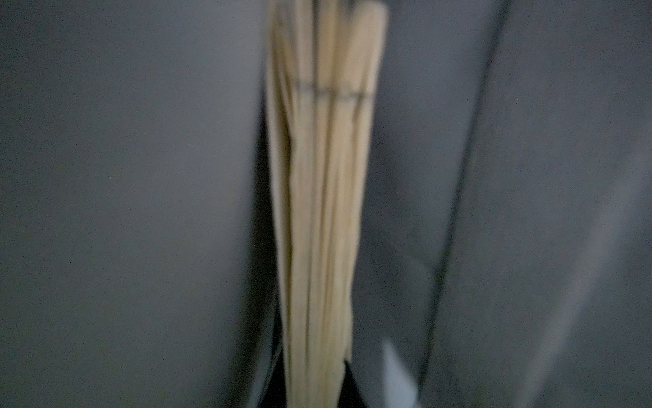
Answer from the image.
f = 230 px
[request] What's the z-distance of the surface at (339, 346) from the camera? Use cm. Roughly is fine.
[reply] approx. 7 centimetres
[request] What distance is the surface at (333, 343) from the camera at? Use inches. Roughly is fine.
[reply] approx. 3 inches
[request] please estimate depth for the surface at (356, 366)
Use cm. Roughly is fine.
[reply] approx. 11 centimetres
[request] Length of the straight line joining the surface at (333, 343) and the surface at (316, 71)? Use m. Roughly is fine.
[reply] approx. 0.07 metres
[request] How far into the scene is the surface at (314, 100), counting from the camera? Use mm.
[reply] approx. 61 millimetres
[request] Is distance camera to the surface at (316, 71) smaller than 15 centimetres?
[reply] yes
